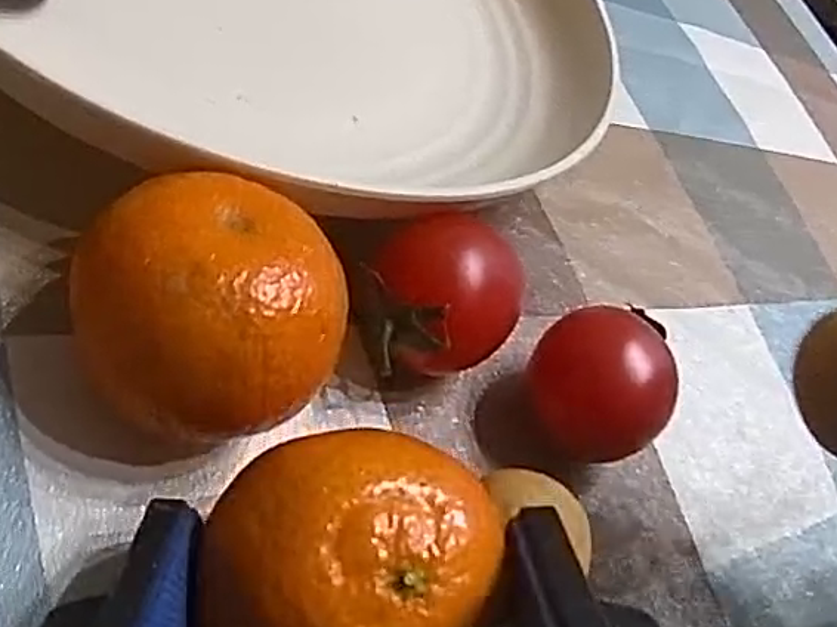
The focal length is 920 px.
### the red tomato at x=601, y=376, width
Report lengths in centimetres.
3 centimetres

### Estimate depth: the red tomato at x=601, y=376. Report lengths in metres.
0.17 metres

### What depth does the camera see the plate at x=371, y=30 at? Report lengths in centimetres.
24 centimetres

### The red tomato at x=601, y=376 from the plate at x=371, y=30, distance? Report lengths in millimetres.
117 millimetres

